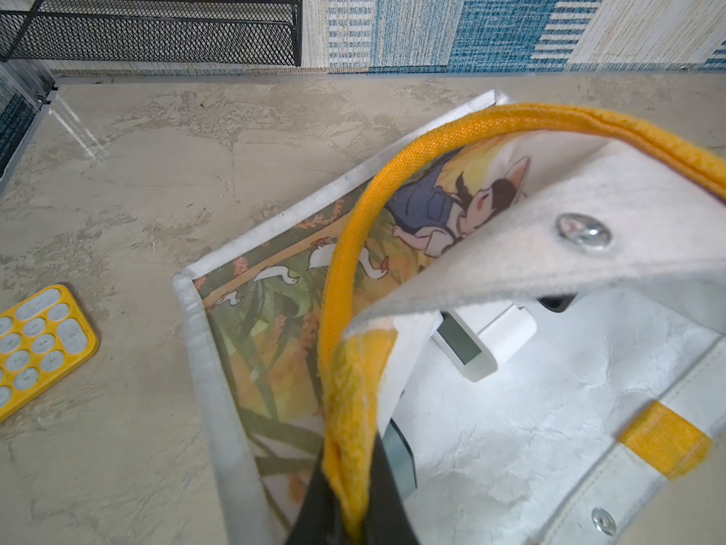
A straight line from the surface at (468,164) to the surface at (712,206) would be 8.2cm long.
In camera coordinates, the surface at (151,268) has a depth of 31.0cm.
Looking at the surface at (191,164) and the surface at (712,206), what sits nearer the lens is the surface at (712,206).
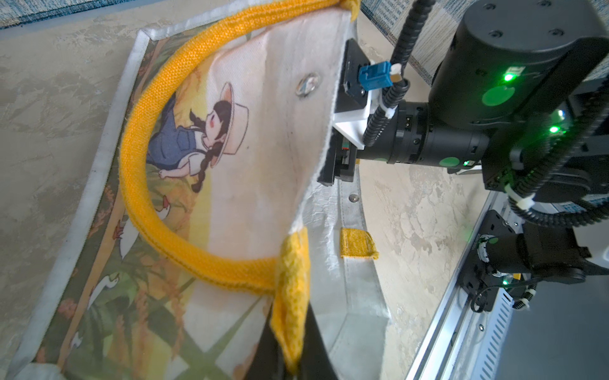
A straight line from the surface at (494,208) to the surface at (110,27) would be 81.6cm long.
In camera coordinates, the surface at (158,101) has a depth of 16.0cm.
Looking at the surface at (440,361) and the surface at (494,208), what sits nearer the lens is the surface at (440,361).
